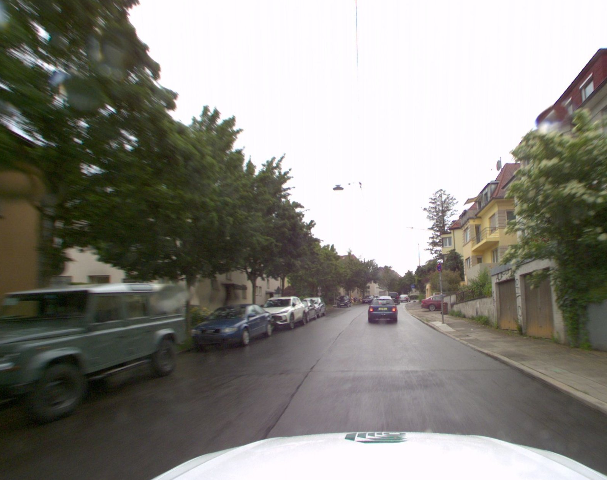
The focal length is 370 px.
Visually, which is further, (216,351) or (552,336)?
(216,351)

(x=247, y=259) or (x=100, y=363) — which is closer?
(x=100, y=363)

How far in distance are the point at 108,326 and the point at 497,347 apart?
8954 millimetres

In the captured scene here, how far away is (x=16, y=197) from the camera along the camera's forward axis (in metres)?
13.5

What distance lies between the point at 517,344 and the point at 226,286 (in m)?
20.7

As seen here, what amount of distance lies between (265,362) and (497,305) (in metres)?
10.8

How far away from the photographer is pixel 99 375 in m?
6.58

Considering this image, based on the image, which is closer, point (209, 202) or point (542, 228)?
point (542, 228)

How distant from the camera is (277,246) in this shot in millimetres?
24544

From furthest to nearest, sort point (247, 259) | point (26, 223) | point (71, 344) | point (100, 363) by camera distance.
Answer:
point (247, 259)
point (26, 223)
point (100, 363)
point (71, 344)

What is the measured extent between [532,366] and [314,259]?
24.2m

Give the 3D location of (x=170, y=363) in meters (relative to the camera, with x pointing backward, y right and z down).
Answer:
(-8.56, -2.85, 2.72)

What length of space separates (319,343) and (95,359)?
6684 millimetres

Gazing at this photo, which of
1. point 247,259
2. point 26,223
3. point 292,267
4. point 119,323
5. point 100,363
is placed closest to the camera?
point 100,363

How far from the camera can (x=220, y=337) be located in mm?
12351

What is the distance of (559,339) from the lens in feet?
30.0

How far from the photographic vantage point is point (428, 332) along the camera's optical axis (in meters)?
14.6

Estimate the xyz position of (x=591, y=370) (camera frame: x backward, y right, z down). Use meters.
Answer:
(-5.66, 5.19, 2.28)

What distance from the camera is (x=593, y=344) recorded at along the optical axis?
25.1ft

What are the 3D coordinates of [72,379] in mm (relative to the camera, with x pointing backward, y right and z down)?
(-5840, -3264, 2023)

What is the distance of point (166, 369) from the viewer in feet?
27.2

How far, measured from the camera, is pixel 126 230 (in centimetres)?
1195

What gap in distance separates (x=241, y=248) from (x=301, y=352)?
339 inches
